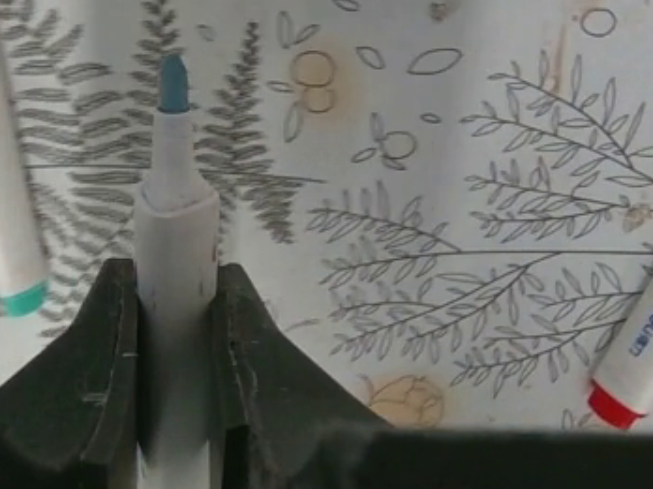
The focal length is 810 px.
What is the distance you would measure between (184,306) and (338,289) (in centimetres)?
6.1

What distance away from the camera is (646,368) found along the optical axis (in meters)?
0.184

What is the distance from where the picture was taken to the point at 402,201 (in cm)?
18.1

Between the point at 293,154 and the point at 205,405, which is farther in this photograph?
the point at 293,154

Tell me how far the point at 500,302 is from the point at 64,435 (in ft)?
0.440

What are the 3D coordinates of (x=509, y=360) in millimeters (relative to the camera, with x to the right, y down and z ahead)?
(40, 26, 196)

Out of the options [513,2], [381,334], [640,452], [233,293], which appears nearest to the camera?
[640,452]

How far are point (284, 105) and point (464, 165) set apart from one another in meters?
0.040

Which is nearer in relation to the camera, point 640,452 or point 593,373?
point 640,452

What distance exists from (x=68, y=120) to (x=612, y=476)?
157 mm

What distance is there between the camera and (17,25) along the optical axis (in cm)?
16.4

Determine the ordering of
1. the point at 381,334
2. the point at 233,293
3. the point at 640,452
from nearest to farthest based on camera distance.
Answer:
1. the point at 640,452
2. the point at 233,293
3. the point at 381,334

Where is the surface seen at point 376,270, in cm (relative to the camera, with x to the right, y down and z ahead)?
(1.0, 0.6, 18.7)

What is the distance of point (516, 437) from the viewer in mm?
37

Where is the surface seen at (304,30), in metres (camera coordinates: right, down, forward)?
(-0.005, -0.044, 0.167)

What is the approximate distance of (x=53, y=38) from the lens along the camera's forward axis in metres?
0.165

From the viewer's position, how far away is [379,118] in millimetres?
174

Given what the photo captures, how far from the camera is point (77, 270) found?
18.6 centimetres

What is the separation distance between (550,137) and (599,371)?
0.177 ft

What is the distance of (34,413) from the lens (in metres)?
0.078

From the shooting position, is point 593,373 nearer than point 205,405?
No

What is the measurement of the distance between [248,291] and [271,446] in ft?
0.186

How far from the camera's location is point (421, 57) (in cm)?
17.0
